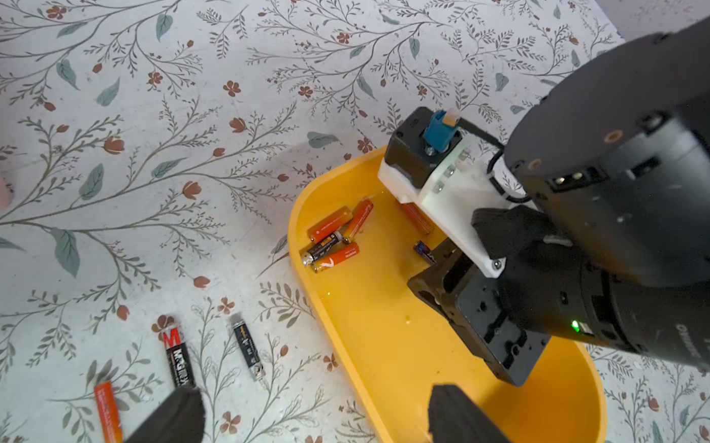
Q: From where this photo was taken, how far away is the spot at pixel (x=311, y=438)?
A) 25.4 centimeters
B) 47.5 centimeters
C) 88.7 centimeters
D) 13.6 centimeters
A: A
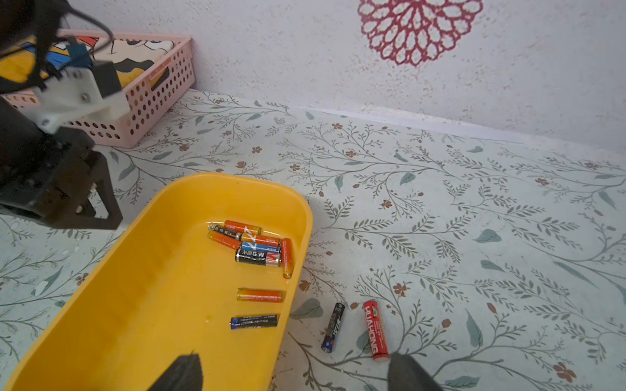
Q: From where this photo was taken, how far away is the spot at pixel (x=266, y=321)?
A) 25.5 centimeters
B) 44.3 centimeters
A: A
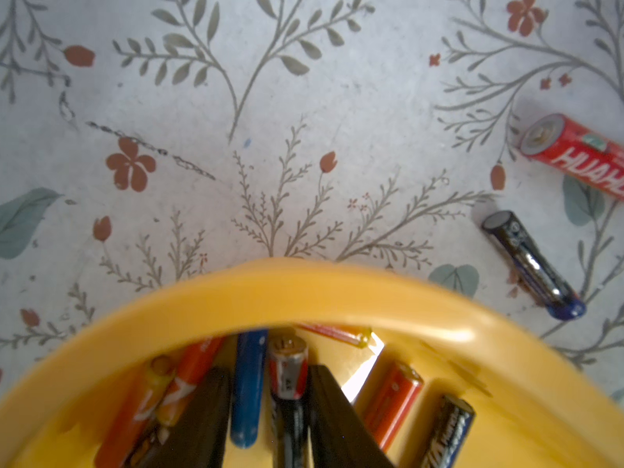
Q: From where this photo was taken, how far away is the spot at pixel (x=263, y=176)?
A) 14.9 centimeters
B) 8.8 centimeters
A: B
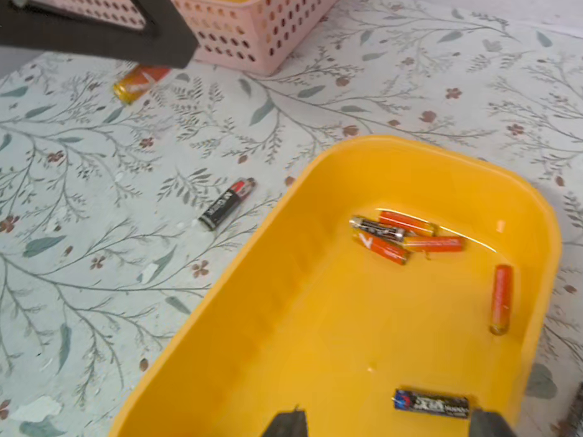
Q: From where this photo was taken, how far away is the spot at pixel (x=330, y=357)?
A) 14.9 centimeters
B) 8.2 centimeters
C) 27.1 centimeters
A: C
